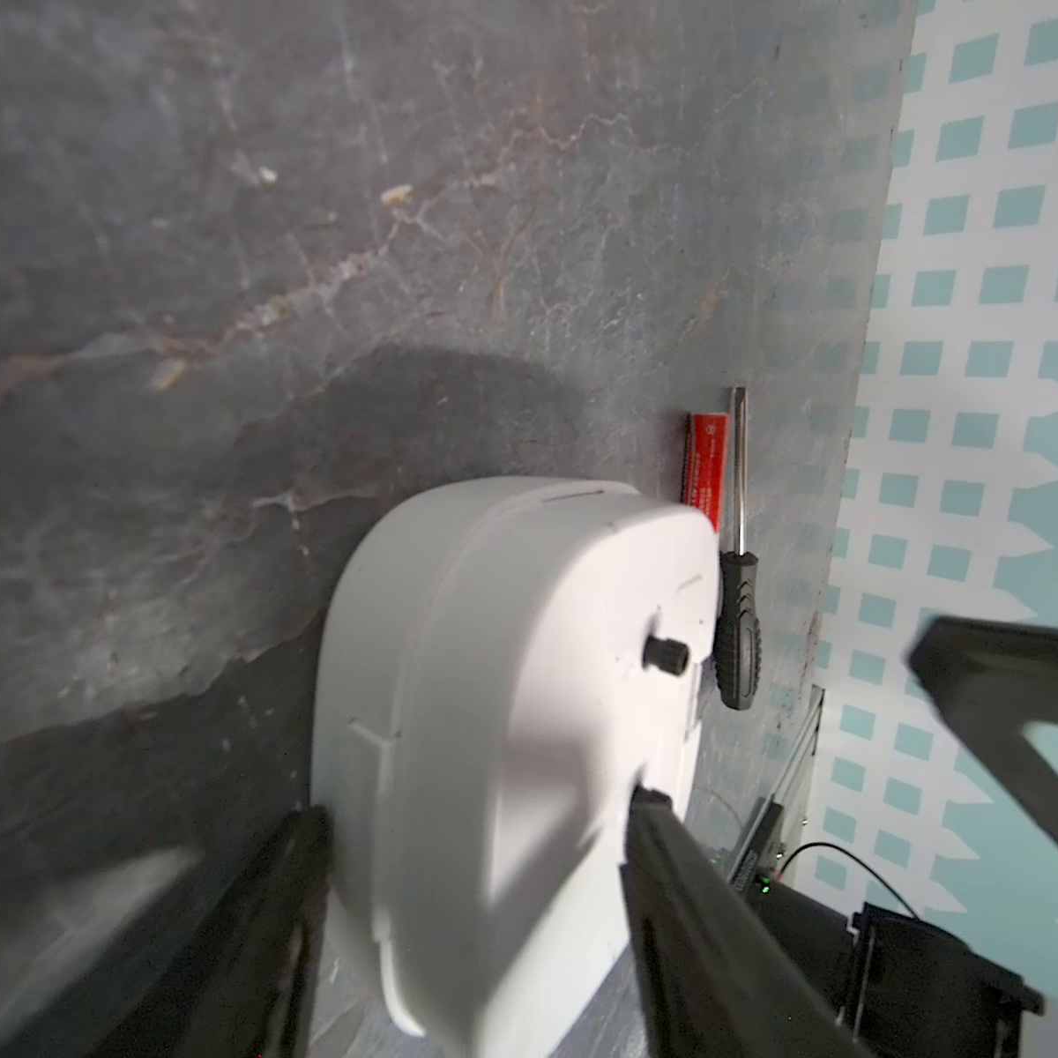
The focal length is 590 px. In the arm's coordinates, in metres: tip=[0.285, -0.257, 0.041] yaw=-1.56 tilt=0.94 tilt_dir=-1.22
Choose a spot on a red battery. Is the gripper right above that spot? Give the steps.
Red battery: pixel (705, 459)
Spot straight below the gripper: (467, 848)
Gap right in the image: about 0.154 m
Gap up in the image: about 0.044 m
Image right, in the arm's axes = (cos(yaw), sin(yaw)) = (cos(-1.56), sin(-1.56)) = (0.011, -1.000)
Image up, in the arm's axes = (-sin(yaw), cos(yaw)) = (1.000, 0.011)
Move = gap right * image right + gap up * image up = 0.154 * (0.011, -1.000) + 0.044 * (1.000, 0.011) = (0.046, -0.154) m
New position = tip + move = (0.285, -0.257) + (0.046, -0.154) = (0.331, -0.411) m
Distance to move = sqrt(0.046^2 + (-0.154)^2) = 0.161 m
Lined up (within 0.02 m)? 0.161 >= 0.02, so no
